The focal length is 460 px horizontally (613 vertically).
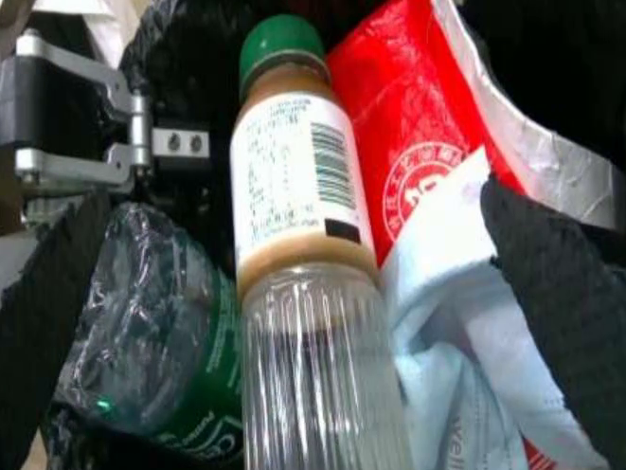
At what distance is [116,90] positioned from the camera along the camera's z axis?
0.640ft

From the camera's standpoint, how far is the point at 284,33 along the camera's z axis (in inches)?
7.40

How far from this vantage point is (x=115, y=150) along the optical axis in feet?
0.63

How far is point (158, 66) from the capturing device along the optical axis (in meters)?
0.20

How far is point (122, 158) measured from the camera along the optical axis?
0.632ft

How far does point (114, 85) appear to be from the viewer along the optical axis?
0.20 m

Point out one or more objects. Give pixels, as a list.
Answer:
- green-capped bottle (302, 185)
- bluish tissue (463, 336)
- red wrapper (396, 109)
- crushed green bottle (160, 344)

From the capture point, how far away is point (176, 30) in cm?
20.0
